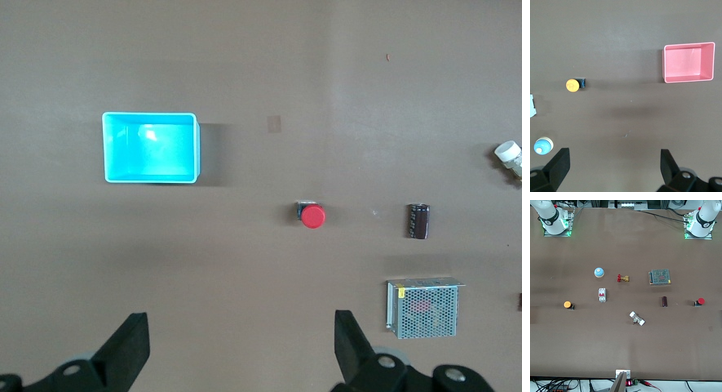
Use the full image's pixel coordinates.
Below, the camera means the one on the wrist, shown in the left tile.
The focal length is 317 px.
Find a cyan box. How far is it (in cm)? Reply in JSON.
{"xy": [151, 178], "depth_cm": 53.1}
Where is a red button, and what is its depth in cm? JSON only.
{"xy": [312, 217], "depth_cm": 50.6}
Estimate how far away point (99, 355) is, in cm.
11.5
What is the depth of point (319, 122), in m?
0.563
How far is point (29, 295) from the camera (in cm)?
58.7
